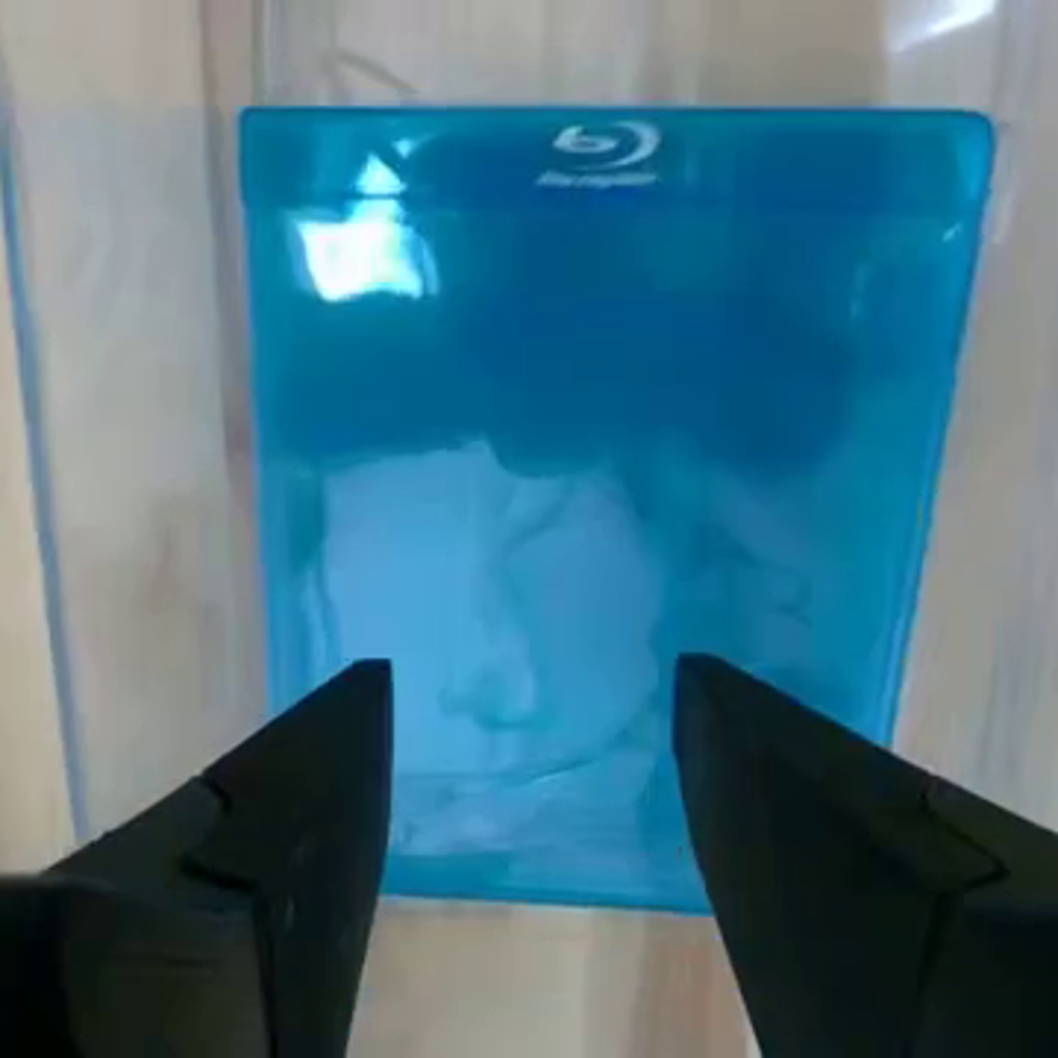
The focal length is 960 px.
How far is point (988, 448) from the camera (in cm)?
19.7
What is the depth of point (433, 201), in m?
0.180
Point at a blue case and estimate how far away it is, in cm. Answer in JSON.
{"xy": [606, 310], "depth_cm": 18.3}
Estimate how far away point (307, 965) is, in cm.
7.0
